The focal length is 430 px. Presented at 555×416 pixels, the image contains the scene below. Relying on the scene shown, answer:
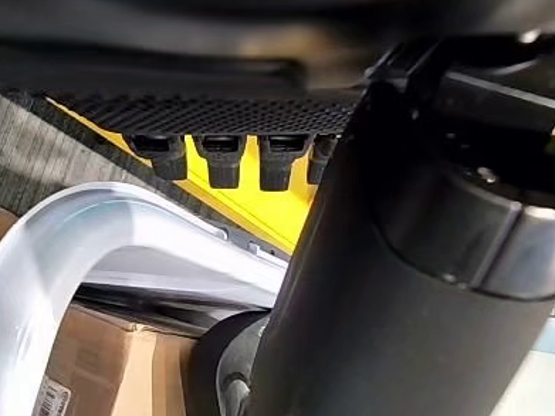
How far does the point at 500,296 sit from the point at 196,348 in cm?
30.1

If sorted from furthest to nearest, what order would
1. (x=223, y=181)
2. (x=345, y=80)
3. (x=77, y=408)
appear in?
(x=77, y=408), (x=223, y=181), (x=345, y=80)

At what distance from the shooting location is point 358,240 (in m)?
0.08

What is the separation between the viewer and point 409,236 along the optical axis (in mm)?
73

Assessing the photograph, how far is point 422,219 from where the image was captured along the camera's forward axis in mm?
71

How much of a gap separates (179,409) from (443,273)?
31.3 centimetres

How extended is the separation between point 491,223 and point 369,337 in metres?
0.03

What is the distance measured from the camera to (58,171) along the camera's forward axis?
2.019 feet

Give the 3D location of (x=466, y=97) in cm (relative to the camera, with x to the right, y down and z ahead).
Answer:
(3.0, -1.7, 7.0)

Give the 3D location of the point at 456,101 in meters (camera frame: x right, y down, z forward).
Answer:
(0.028, -0.017, 0.071)

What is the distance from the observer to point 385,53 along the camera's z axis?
0.198ft

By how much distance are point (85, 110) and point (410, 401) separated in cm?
8.8

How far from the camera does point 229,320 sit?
0.35 m

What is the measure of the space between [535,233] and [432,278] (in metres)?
0.02

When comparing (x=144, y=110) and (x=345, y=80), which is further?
(x=144, y=110)

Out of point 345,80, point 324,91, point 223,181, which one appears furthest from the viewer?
point 223,181

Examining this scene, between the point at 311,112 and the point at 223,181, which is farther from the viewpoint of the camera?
the point at 223,181

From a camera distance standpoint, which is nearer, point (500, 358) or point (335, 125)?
point (500, 358)

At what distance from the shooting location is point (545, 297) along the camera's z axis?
0.07 m

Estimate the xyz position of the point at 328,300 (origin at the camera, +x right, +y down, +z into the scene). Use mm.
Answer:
(10, 19, 87)

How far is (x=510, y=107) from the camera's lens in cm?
7.1

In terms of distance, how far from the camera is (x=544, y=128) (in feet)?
0.23

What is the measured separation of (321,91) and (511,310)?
0.05 m
